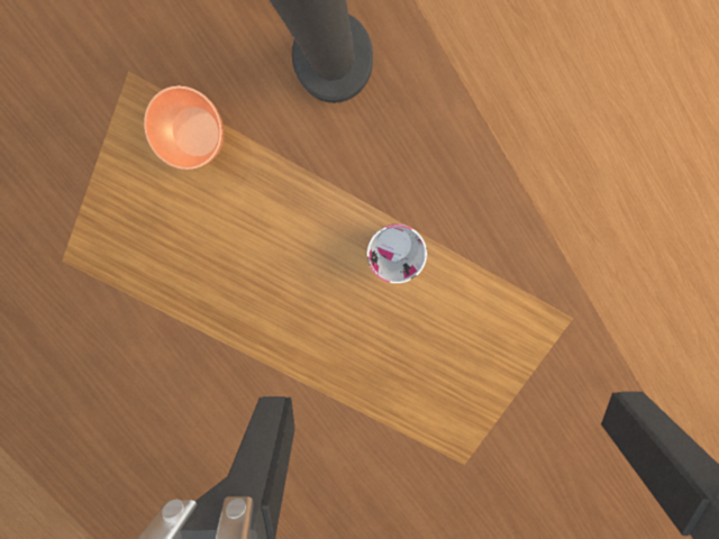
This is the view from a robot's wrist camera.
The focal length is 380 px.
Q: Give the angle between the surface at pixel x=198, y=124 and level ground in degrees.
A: 0
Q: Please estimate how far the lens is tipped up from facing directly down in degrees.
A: 14
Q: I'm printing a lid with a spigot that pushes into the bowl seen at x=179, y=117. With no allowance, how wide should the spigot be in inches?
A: 3.3
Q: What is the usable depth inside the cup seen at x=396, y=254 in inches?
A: 2.5
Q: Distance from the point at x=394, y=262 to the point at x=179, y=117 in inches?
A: 12.3
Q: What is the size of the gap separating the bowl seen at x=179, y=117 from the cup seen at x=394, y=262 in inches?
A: 7.9
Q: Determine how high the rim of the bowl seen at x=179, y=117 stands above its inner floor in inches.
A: 1.2
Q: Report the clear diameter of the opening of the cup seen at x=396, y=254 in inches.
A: 2.5
